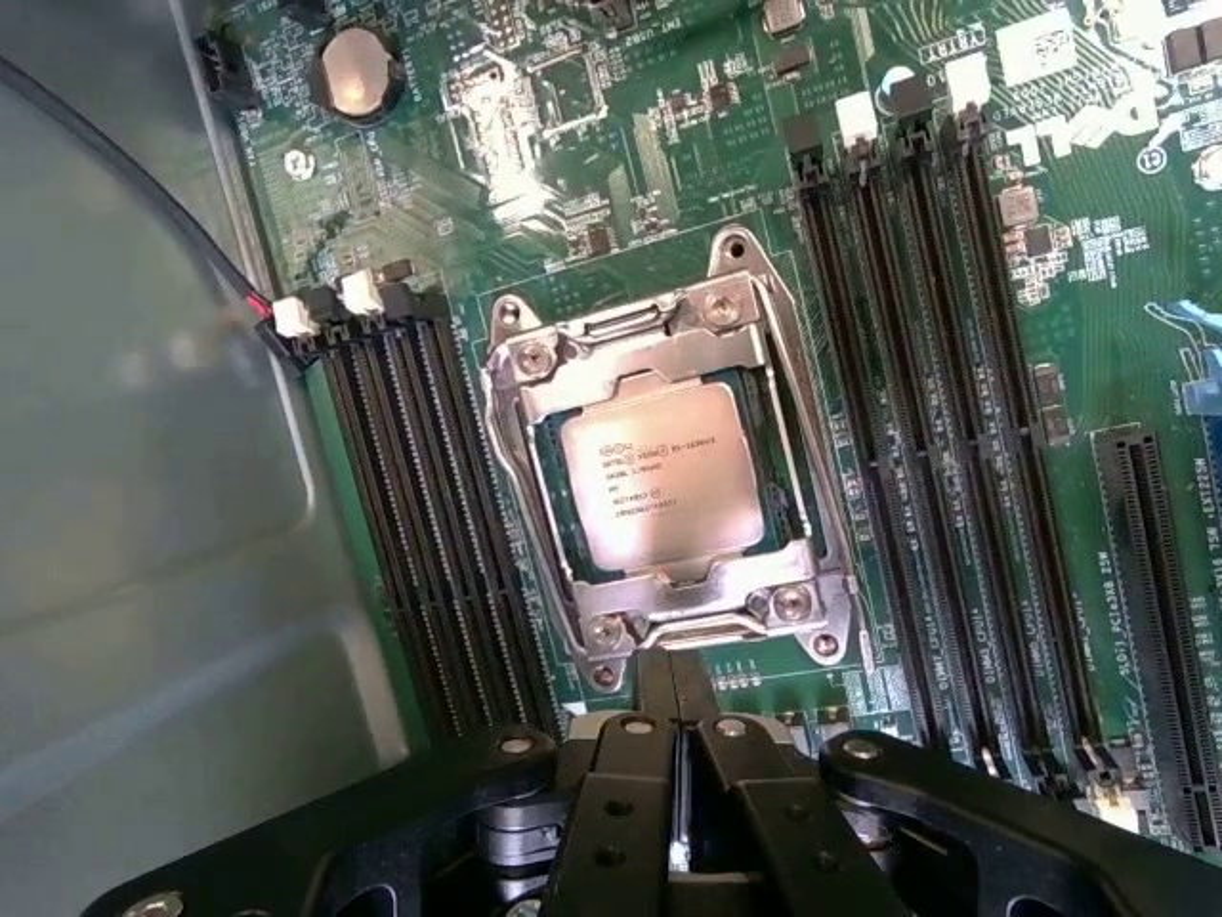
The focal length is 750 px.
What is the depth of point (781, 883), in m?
0.072
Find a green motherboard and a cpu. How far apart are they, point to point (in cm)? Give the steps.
Green motherboard: at (573, 172), depth: about 17.9 cm
Cpu: at (655, 474), depth: about 17.7 cm
Offset in the image plane: about 7.5 cm
Depth offset = 17.9 - 17.7 = 0.2 cm
Total distance = sqrt(offset in the image plane^2 + depth offset^2) = sqrt(7.5^2 + 0.2^2) = 7.5 cm
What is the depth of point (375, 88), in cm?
18.3
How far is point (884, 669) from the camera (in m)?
0.178
